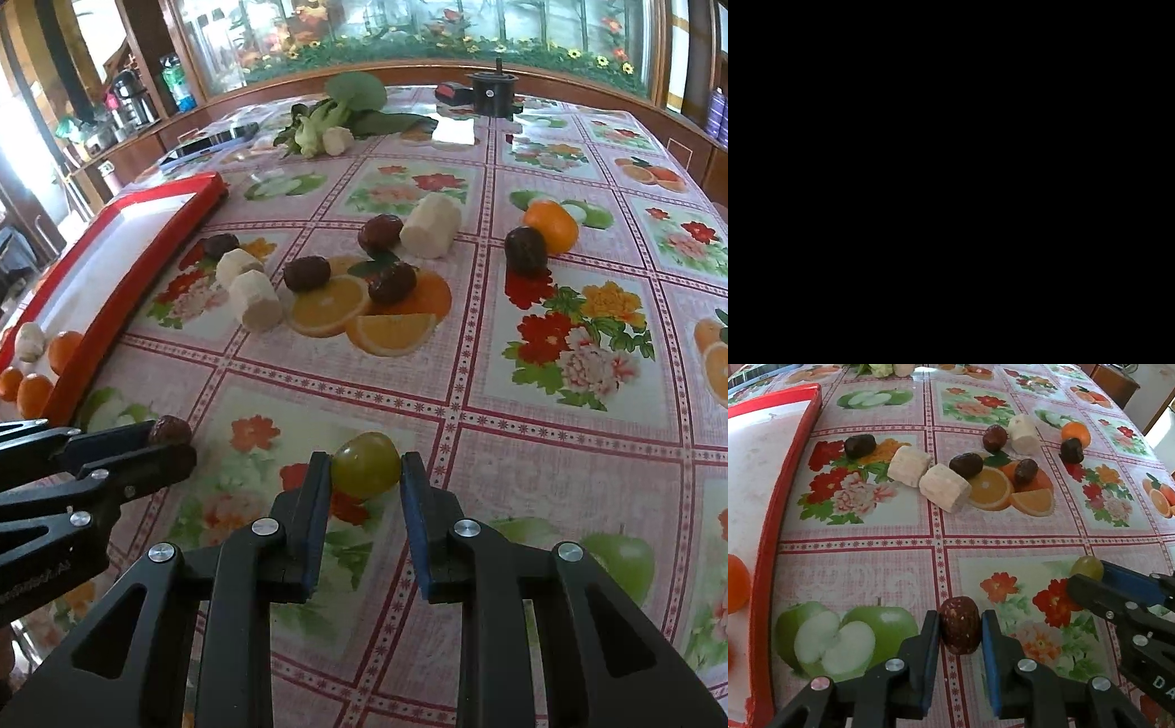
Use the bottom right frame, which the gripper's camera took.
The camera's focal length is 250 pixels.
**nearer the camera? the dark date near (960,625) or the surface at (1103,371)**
The dark date near (960,625)

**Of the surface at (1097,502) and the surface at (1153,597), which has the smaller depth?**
The surface at (1153,597)

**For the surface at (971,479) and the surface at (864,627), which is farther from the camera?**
The surface at (971,479)

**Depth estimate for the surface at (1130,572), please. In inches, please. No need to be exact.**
~5 inches

